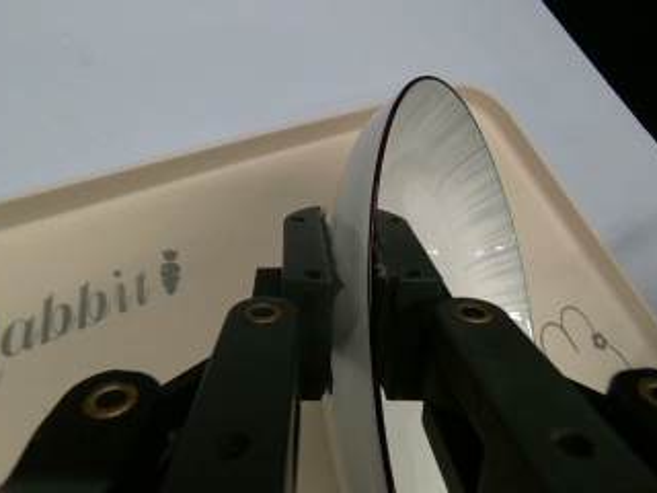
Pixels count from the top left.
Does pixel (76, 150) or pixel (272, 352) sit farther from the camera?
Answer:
Pixel (76, 150) is further away.
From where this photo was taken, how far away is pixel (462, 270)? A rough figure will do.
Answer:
Approximately 0.19 meters.
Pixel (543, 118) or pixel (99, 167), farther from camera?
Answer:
That would be pixel (543, 118).
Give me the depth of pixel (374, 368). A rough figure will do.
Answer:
Depth: 0.08 meters.
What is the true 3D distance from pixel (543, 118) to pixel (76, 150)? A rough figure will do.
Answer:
My estimate is 0.33 meters.
